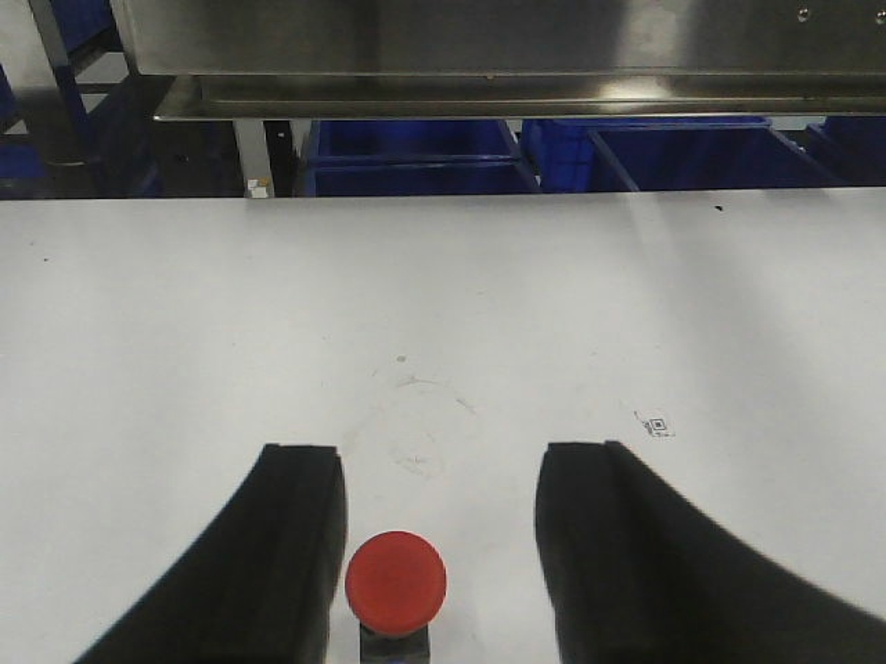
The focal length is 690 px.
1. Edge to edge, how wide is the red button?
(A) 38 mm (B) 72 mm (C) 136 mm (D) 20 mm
A
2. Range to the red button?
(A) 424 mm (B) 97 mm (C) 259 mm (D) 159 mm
C
